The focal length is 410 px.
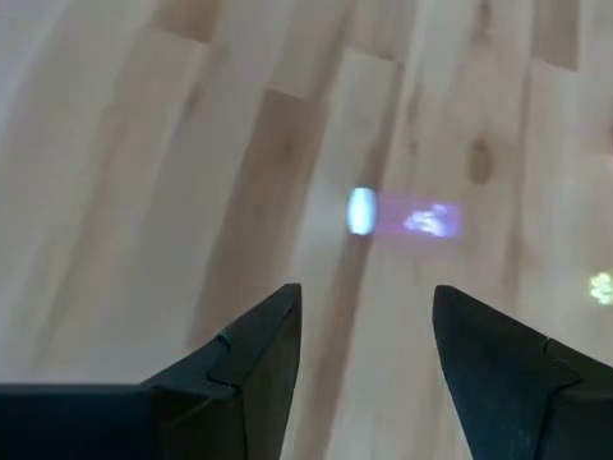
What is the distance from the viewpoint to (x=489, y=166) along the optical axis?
273mm

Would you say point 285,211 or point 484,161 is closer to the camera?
point 285,211

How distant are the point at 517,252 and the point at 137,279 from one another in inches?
9.11

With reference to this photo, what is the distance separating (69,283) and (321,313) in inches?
5.36

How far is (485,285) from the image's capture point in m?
0.251

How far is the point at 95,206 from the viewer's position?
0.241m

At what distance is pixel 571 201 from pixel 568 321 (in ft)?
0.274

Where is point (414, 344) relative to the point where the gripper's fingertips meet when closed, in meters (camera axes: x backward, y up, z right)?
(-0.128, -0.047, 0.045)

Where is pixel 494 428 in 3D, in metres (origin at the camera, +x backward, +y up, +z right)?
(-0.072, -0.036, 0.035)

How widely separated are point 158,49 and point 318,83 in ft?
0.341

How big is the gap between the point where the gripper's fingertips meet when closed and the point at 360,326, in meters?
0.134

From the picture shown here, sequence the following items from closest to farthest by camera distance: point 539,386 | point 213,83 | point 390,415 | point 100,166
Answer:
point 539,386 → point 390,415 → point 100,166 → point 213,83

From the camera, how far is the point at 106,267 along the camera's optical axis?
0.764 ft

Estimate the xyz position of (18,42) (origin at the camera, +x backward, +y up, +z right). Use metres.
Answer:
(-0.263, 0.113, -0.174)

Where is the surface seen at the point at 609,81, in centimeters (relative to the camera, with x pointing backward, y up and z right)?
(-30.5, 11.7, 23.8)

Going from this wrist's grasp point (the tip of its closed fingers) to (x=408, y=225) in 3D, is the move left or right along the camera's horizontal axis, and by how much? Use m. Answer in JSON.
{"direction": "right", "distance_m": 0.045}

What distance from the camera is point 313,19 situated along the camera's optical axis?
29.0 centimetres

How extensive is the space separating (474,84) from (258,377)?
0.949 feet

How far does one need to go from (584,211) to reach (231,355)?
291mm

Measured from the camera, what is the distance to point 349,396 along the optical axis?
22.6 cm

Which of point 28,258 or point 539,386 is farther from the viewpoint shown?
point 28,258

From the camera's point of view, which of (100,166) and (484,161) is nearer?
(100,166)

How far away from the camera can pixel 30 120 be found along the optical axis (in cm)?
25.1

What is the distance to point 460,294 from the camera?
0.321 feet

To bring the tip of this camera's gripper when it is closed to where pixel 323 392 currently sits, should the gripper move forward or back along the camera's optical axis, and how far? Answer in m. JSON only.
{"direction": "forward", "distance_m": 0.117}

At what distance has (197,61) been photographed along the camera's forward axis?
0.272 m

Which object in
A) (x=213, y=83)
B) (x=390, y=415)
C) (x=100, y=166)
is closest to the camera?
(x=390, y=415)
